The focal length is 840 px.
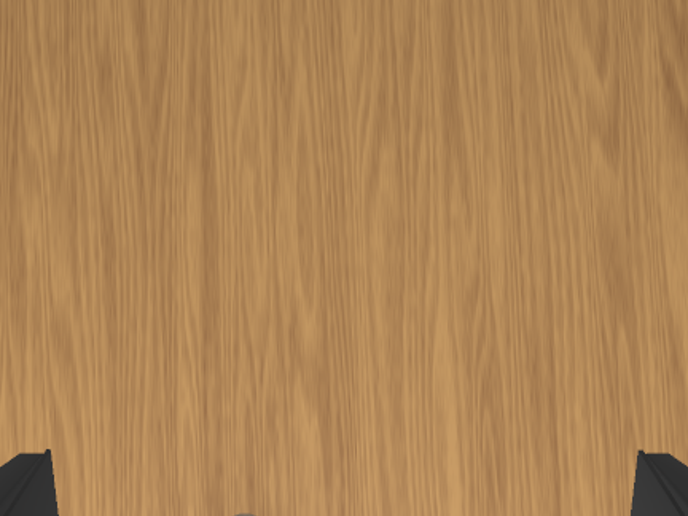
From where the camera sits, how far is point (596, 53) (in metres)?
0.430

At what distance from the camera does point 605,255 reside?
1.380 ft

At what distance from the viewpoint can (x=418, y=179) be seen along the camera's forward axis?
0.429 m

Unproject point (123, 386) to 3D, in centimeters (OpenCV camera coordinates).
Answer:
(-11.3, 6.5, 42.9)

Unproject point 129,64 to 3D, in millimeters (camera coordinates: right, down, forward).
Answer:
(-113, -102, 444)

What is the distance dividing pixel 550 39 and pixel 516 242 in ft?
0.349

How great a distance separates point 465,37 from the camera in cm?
43.4

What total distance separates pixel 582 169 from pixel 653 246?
52 millimetres

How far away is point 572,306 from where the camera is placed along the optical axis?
0.419 meters

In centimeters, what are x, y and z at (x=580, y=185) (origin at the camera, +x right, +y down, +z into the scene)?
(11.9, -3.6, 42.4)

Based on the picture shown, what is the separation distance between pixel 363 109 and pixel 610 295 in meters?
0.156

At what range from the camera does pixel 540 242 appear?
423mm

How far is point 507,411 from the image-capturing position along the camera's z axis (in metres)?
0.417

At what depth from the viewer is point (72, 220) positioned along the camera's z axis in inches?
17.25

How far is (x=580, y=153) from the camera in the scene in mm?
426
